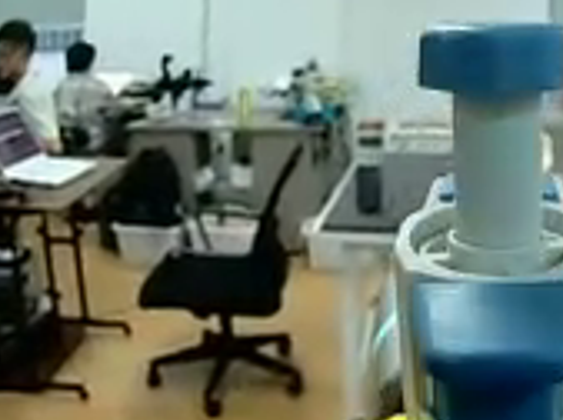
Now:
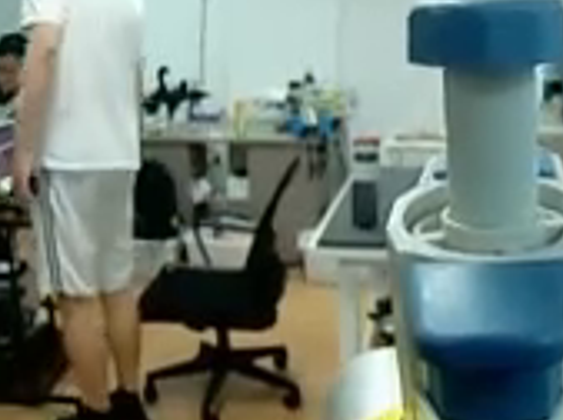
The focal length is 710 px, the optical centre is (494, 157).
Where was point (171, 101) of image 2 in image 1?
[175, 89]
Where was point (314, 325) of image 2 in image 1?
[318, 311]
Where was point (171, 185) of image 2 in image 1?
[175, 172]
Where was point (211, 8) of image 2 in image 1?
out of view
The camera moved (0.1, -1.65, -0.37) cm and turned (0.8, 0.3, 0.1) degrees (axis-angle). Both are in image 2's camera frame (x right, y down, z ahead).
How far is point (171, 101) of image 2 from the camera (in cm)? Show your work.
Same point in image 1: (175, 89)
Lens distortion: too large to triangulate
Estimated depth ≈ 424.0 cm
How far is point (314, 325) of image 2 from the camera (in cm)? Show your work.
Same point in image 1: (318, 311)
Lens distortion: too large to triangulate
Estimated depth ≈ 315.3 cm
